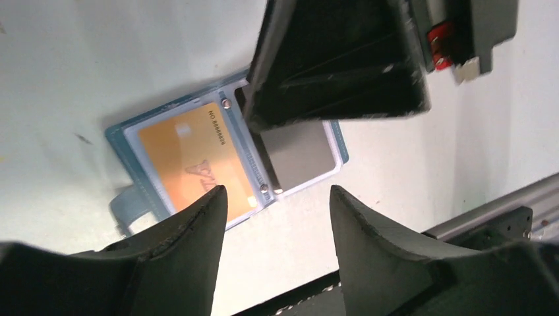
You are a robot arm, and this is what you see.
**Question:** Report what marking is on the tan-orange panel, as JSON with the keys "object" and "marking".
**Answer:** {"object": "tan-orange panel", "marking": "a small reddish mark near one end"}

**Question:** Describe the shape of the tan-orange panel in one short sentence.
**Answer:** It is a flat rectangle.

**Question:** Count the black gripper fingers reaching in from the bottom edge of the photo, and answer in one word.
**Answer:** Two

**Question:** I need the actual distance from the tan-orange card at [191, 158] to the grey card at [300, 152], not the on-screen one. Use cm.
**Answer:** about 8.1 centimeters

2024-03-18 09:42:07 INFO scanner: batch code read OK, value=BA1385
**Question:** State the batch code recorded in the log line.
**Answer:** The batch code is BA1385.

